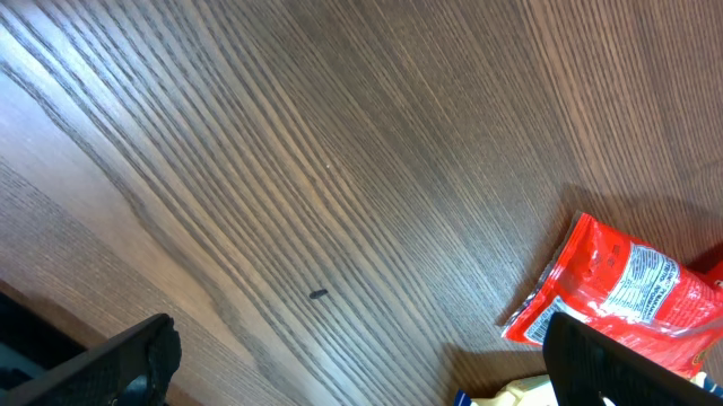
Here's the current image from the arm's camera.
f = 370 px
Q: What distance separates the spot at [357, 227] from the camera? Use meters.
A: 0.229 meters
Q: What's the range from the camera to the spot at [258, 37]? Use meters.
A: 0.179 meters
Q: Check whether the distance from the camera to the spot at [330, 143] is below 0.083 meters. Yes or no?
A: no
Q: How far away does the spot at [207, 90] sit from the point where this was shot? Use meters.
A: 0.189 meters
Q: Which is farther out, the spot at [58, 141] or the spot at [633, 247]?
A: the spot at [633, 247]
Q: What's the depth of the spot at [415, 169] in this frame? Use meters.
A: 0.214 meters
